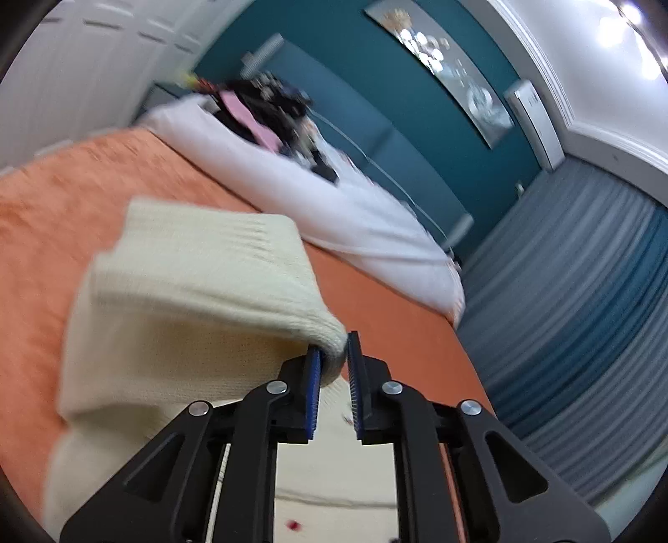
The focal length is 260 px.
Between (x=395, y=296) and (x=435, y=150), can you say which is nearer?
(x=395, y=296)

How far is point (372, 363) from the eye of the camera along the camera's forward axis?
9.1 centimetres

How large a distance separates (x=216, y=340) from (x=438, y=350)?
99.8cm

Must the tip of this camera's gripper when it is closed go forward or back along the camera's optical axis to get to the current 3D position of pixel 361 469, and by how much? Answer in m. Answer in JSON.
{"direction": "forward", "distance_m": 0.160}

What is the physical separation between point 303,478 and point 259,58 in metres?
1.731

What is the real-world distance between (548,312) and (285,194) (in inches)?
67.46

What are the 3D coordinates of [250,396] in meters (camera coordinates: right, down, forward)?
(-0.026, 0.037, 0.069)

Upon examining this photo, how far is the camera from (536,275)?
145.4cm

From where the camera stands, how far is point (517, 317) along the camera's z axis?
4.735 ft

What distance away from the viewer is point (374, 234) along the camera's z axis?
911 millimetres

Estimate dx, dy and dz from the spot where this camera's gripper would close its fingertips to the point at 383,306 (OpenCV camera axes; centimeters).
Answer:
(16.1, 7.7, 72.5)

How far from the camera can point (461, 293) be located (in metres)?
1.394

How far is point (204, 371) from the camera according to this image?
0.107m

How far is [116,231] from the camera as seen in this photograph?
28.5cm

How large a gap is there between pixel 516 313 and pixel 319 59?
2102mm

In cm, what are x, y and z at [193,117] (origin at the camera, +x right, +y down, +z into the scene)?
(-40.8, -44.8, 56.3)

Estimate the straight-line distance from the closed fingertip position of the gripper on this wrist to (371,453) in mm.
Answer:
316

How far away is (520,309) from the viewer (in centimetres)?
144.5

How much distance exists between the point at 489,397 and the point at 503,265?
1.031m

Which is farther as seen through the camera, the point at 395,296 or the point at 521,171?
the point at 521,171

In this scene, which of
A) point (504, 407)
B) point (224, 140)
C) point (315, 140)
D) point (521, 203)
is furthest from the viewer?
point (521, 203)

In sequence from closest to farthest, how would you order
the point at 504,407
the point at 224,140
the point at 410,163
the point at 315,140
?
the point at 224,140 < the point at 315,140 < the point at 504,407 < the point at 410,163

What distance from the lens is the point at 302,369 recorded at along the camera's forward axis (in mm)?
87

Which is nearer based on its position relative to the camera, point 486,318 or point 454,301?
point 454,301

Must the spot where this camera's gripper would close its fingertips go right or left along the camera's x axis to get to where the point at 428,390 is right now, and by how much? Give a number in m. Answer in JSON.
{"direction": "right", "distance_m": 0.266}

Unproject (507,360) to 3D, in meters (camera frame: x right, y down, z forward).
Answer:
(1.125, 0.572, 1.345)

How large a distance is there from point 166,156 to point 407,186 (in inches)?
57.69
